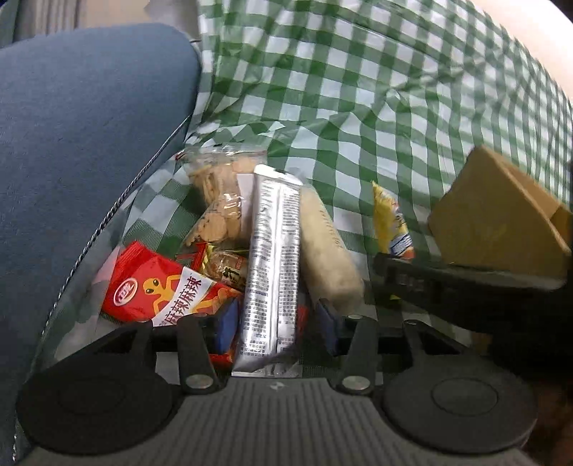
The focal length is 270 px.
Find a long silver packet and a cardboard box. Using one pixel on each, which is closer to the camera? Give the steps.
Long silver packet: pixel (269, 316), depth ≈ 15.5 cm
Cardboard box: pixel (496, 219), depth ≈ 20.2 cm
Comparison: 15.5 < 20.2
Closer to the camera: long silver packet
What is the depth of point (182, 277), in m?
0.175
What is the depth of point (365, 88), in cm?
40.1
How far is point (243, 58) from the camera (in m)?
0.321
